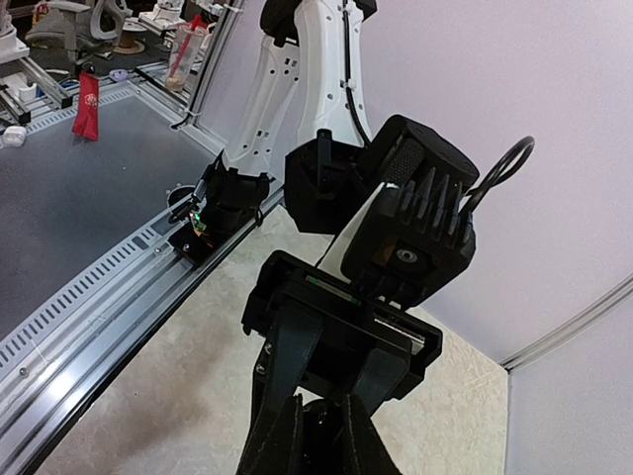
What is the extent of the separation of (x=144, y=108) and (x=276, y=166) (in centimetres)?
36.4

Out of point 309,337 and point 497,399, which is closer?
point 309,337

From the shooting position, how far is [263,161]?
18.40 inches

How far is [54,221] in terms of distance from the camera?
1.367 feet

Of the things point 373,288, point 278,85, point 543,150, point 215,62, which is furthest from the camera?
point 215,62

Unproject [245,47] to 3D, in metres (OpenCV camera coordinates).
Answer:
(-0.149, -0.388, 0.612)

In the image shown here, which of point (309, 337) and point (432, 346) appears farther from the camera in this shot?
point (432, 346)

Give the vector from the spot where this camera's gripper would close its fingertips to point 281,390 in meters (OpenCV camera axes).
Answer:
(-0.016, 0.008, 0.030)

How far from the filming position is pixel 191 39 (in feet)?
2.343

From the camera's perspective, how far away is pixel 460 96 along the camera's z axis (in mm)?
518

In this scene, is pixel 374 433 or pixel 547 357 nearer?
pixel 374 433

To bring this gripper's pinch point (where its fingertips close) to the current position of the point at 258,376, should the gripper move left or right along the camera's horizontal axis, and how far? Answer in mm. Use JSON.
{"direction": "left", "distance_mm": 32}

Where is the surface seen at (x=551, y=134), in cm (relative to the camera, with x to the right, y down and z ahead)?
(41.4, -18.1, 48.1)

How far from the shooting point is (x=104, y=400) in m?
0.315

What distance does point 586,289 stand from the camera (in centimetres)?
58.9

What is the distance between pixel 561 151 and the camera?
0.488m

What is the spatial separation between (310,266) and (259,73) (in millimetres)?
325

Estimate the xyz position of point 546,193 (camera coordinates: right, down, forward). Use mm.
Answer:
(434, -81, 537)

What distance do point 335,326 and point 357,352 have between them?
1.7 centimetres

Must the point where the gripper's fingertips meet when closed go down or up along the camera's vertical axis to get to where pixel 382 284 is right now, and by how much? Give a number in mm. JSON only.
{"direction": "up", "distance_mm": 35}

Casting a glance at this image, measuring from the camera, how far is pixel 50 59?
1524mm

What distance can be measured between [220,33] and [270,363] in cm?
68.3

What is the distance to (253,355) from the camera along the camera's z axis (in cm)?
46.2

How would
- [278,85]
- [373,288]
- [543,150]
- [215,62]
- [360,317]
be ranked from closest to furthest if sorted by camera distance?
[373,288], [360,317], [278,85], [543,150], [215,62]

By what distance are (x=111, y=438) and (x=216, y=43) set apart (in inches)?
27.99

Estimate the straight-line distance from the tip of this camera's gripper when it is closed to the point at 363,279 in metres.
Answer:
0.054

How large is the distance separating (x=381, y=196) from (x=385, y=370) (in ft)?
0.259
